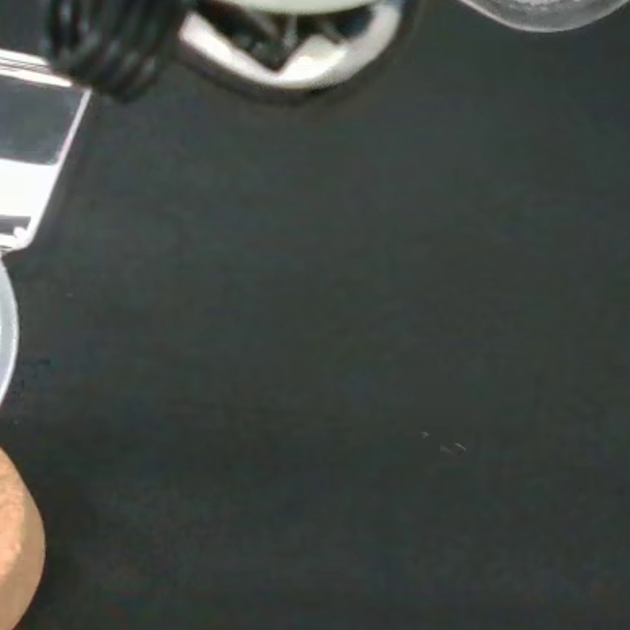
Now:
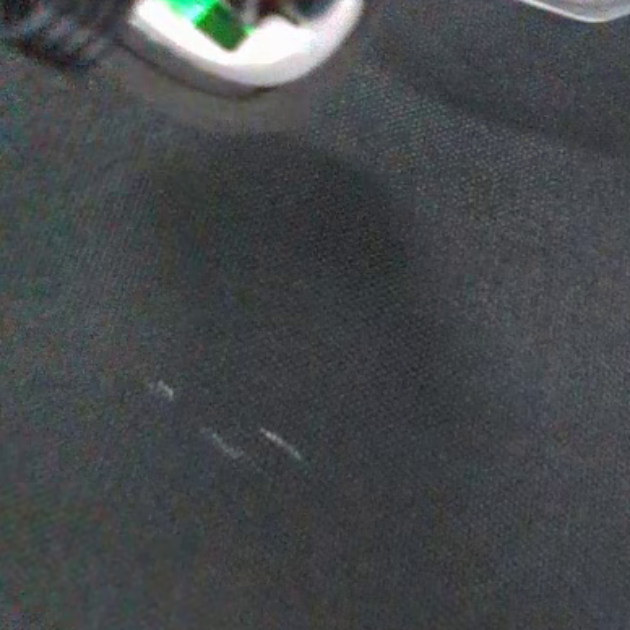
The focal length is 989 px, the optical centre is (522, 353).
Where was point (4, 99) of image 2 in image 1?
[361, 342]
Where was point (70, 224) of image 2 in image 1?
[390, 380]
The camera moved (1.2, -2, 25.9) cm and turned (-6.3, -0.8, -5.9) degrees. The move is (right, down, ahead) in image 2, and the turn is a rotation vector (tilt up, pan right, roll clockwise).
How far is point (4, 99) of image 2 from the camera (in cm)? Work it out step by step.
In image 1: (361, 342)
Lens distortion: small
Corrected for the turn = (361, 342) rotated by (6.3, 0.8, 5.9) degrees = (381, 217)
Parallax in x = 381 - 4 = 377 px
Pixels from centre = 381 - 522 = -141 px
Depth = (focal length · move right - pixels from centre · move ahead) / parallax = (989 · 1.2 - (-141) · 25.9) / 377 = (1186.8 - (-3651.9)) / 377 = 4838.7 / 377 = 12.8 cm
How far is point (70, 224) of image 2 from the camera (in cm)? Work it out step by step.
In image 1: (390, 380)
Lens distortion: small
Corrected for the turn = (390, 380) rotated by (6.3, 0.8, 5.9) degrees = (407, 258)
Parallax in x = 407 - 70 = 337 px
Pixels from centre = 407 - 522 = -115 px
Depth = (focal length · move right - pixels from centre · move ahead) / parallax = (989 · 1.2 - (-115) · 25.9) / 337 = (1186.8 - (-2978.5)) / 337 = 4165.3 / 337 = 12.4 cm
